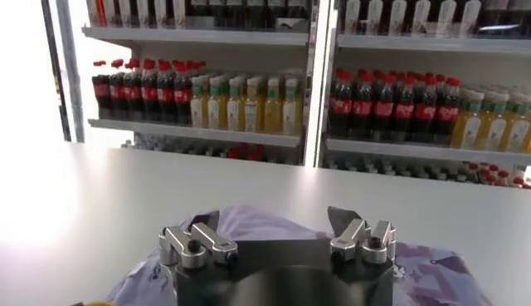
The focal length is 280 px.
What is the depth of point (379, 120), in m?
0.972
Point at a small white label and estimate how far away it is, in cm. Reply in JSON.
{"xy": [496, 129], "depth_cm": 90.7}
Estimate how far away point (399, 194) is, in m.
0.405
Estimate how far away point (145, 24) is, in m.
1.050
